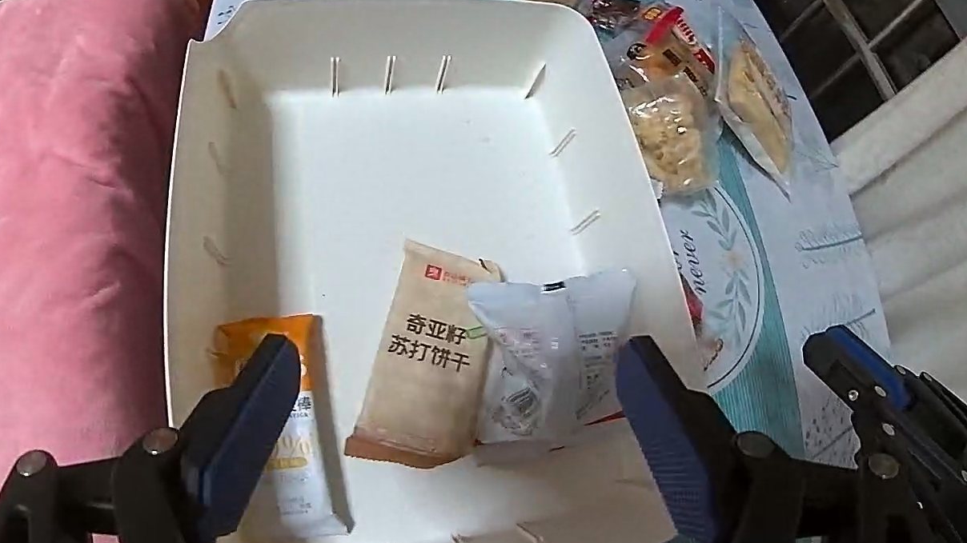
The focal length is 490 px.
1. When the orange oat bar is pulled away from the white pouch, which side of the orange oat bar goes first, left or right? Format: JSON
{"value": "left"}
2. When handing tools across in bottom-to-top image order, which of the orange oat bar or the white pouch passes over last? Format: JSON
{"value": "the white pouch"}
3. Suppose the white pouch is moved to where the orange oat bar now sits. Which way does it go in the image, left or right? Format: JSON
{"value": "left"}
